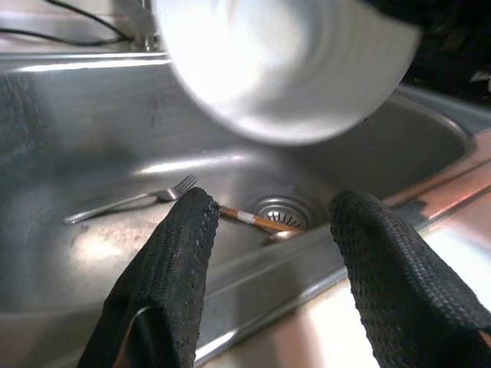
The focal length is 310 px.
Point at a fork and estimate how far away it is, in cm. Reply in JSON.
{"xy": [173, 193], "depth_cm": 47.1}
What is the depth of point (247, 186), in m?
0.52
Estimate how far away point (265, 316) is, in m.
0.12
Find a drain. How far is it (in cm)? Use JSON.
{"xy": [285, 211], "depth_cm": 48.9}
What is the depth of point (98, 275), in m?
0.35
